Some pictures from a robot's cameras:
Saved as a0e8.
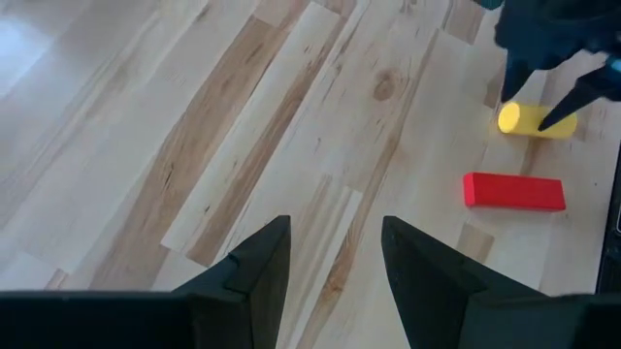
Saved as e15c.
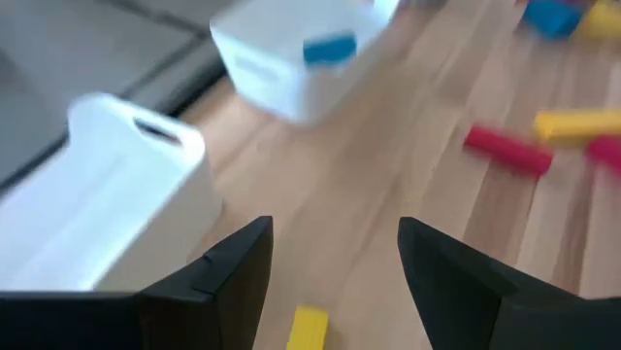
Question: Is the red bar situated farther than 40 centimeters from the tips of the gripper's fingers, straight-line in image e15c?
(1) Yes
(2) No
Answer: 2

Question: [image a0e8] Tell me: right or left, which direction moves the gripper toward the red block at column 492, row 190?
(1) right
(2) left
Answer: 1

